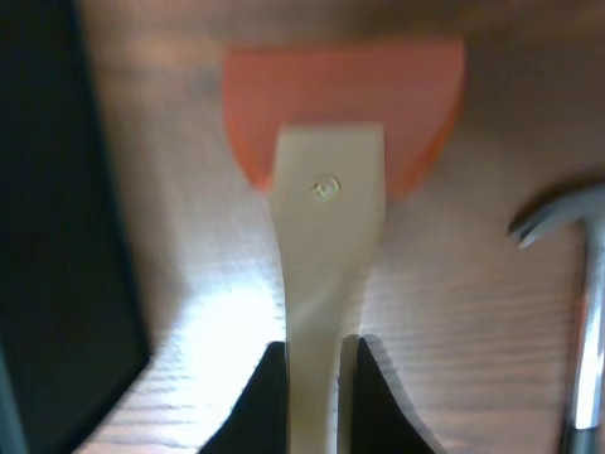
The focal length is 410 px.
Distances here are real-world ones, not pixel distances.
If I drew a straight line from pixel (464, 245) to pixel (406, 283), how long would it be? 3.0 cm
Depth reading at pixel (489, 48)? 16.9 cm
So how far away from us is pixel (406, 283) in this picture? 18.6 cm
Find the depth of pixel (601, 266). 17.4 cm
Give me the range from the camera to pixel (464, 245). 18.1 cm
How far off is pixel (593, 385) from whoever took this picture? 18.6 cm
What's the distance from my viewpoint to pixel (90, 155)? 17.4 cm
